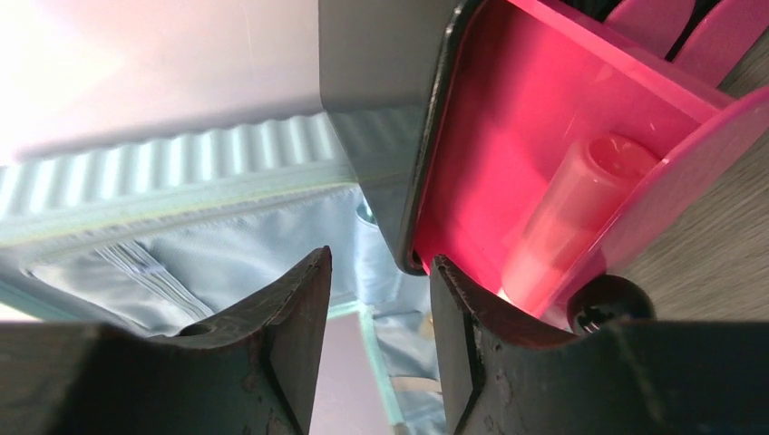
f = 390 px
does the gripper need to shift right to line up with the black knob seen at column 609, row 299 yes
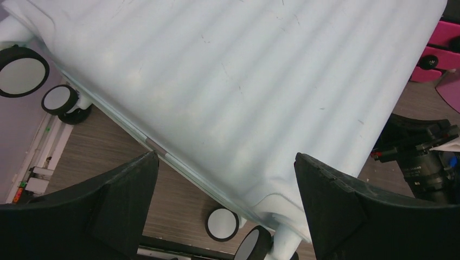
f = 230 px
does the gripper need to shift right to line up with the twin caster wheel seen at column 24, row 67 no
